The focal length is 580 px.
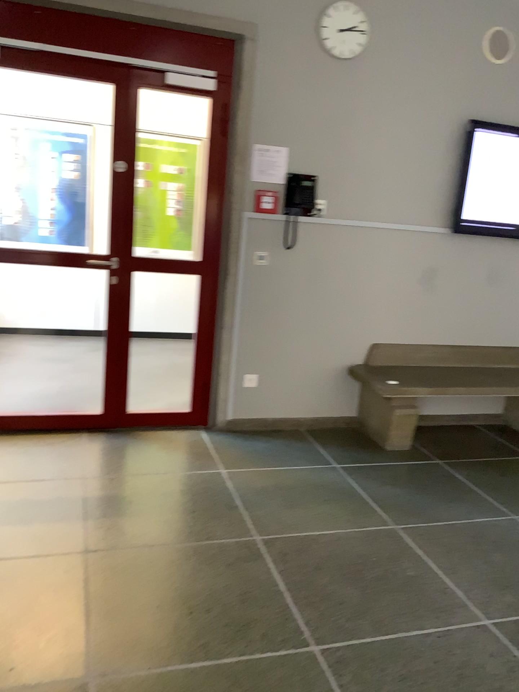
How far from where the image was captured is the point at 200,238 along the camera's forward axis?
356cm

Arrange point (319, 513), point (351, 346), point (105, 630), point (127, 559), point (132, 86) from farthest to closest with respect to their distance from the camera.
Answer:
point (351, 346) > point (132, 86) > point (319, 513) > point (127, 559) > point (105, 630)

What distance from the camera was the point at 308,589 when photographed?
7.31 feet

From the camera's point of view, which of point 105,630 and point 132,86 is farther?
point 132,86

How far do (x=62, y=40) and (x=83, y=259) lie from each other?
1181mm

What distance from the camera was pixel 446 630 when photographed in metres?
2.07

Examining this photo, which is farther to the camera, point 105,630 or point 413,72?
point 413,72

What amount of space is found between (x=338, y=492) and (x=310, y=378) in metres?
1.05

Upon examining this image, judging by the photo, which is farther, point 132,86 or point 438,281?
point 438,281

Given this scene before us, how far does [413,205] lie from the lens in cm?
388

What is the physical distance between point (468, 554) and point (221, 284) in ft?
6.74

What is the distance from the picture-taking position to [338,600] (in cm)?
218

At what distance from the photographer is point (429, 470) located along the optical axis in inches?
135

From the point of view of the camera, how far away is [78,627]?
1.92m

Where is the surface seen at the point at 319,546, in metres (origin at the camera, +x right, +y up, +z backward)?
(0.27, -0.91, -2.53)

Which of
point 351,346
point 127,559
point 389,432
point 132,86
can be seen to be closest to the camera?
point 127,559

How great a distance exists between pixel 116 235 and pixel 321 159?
4.48 feet

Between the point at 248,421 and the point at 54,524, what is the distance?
1.62 metres

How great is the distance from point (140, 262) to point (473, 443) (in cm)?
250

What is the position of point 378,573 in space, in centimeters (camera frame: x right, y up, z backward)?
(49, -97, -237)

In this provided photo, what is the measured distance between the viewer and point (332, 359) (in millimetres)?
3973

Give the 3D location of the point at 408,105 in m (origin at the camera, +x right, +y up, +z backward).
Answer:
(0.96, 1.50, -3.71)

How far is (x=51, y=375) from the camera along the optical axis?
3592 mm
